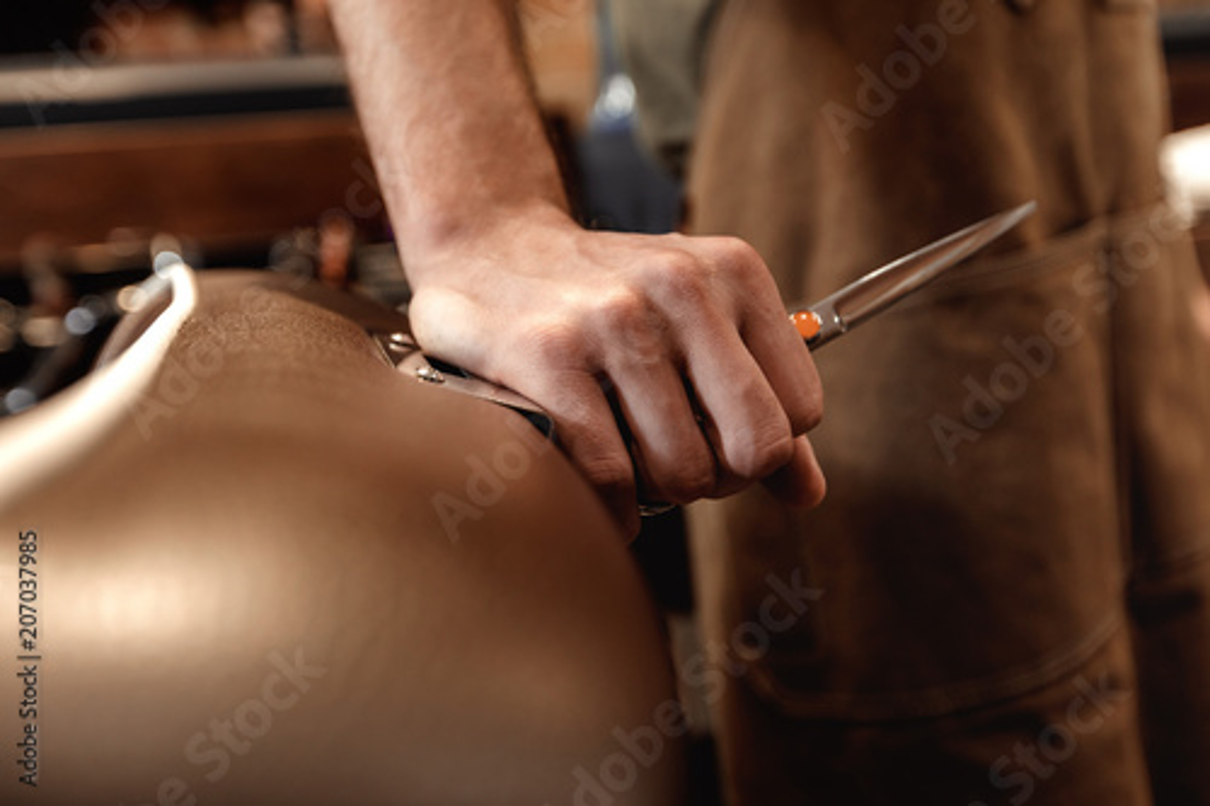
* **sensor-to-metal tool @ x=899, y=279 distance:** 441 mm.
* **sensor-to-spot at pixel x=485, y=95 distance:** 468 mm.
* **sensor-to-spot at pixel x=485, y=235 distance:** 445 mm.
